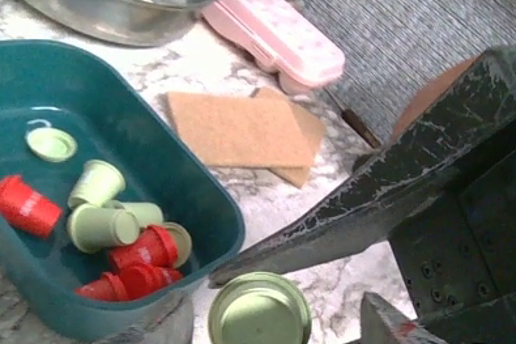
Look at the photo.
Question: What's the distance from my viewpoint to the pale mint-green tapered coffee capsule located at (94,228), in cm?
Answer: 35.6 cm.

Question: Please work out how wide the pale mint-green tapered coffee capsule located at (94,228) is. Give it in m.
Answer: 0.029 m.

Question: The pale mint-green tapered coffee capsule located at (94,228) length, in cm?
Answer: 4.7 cm.

